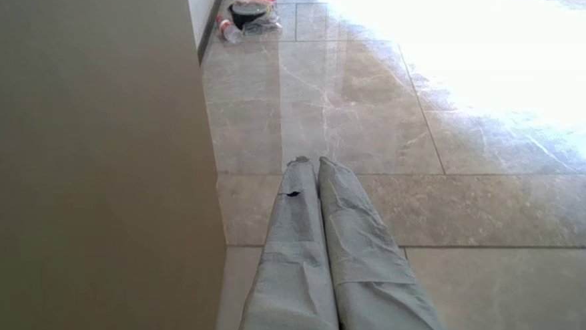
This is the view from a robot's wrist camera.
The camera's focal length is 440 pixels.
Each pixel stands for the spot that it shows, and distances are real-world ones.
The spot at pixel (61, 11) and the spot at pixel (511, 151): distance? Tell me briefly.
Roughly 120.1 centimetres in a straight line.
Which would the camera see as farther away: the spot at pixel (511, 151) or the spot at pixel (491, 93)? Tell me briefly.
The spot at pixel (491, 93) lies farther out.
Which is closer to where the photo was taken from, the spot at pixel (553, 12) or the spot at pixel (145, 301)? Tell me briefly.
the spot at pixel (145, 301)
